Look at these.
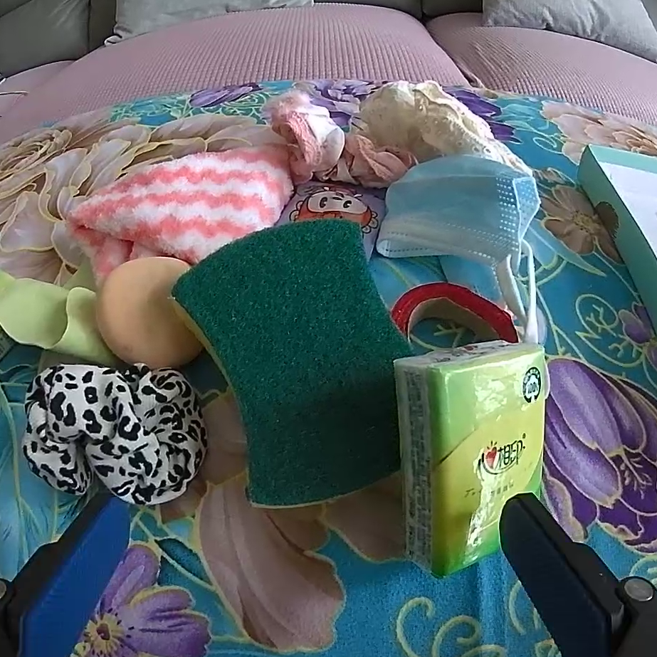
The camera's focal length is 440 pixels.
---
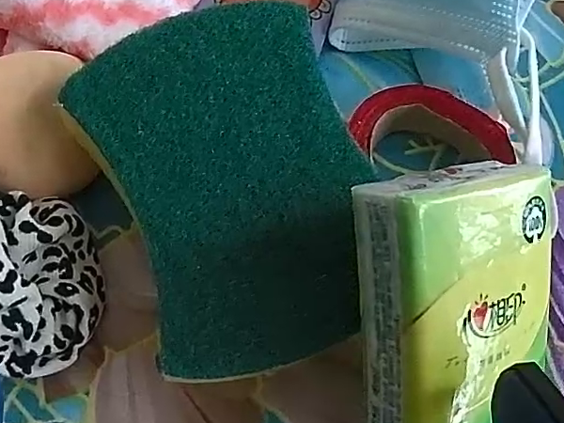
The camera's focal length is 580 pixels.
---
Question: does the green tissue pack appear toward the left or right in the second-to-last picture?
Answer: right

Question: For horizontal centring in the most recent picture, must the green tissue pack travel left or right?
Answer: left

